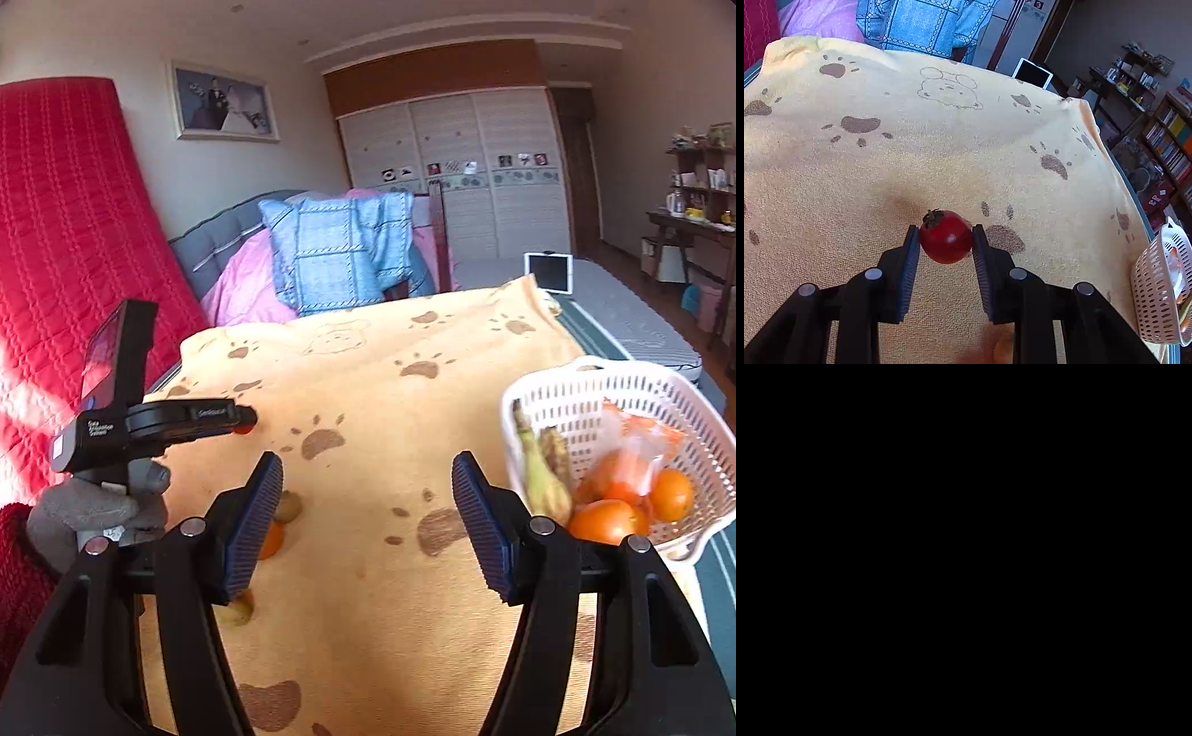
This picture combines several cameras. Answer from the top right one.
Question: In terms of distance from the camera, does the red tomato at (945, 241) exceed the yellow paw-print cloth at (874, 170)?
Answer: No.

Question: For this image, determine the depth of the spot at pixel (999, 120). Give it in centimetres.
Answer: 31.1 centimetres.

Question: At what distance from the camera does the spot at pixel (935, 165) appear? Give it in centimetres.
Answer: 20.5 centimetres.

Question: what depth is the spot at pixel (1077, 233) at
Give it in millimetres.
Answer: 232 millimetres.

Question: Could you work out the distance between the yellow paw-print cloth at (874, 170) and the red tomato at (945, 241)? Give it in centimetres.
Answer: 10.1 centimetres.

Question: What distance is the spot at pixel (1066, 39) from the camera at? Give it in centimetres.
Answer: 385.3 centimetres.

